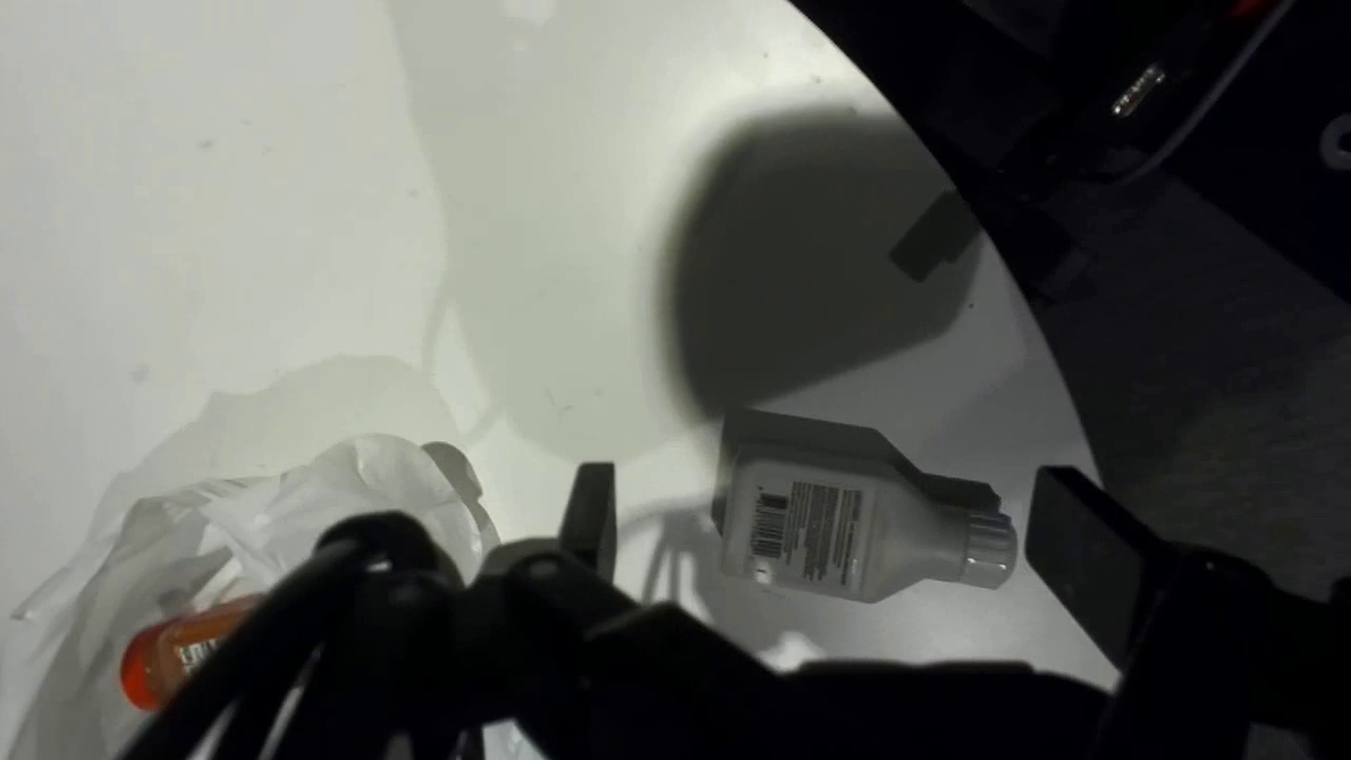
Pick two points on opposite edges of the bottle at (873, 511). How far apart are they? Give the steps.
Actual span ≈ 5.5 cm
Edges: (859, 599), (881, 462)
Apparent span = √((881 - 859)² + (599 - 462)²) = 139 px
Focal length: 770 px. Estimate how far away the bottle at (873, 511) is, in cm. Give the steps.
Depth = focal length × actual span / apparent span = 770 × 5.5 / 139 = 30.5 cm
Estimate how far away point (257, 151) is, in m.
0.385
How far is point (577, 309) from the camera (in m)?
0.364
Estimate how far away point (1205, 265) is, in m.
0.918
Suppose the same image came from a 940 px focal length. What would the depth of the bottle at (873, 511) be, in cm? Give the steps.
Depth = focal length × actual span / apparent span = 940 × 5.5 / 139 = 37.2 cm
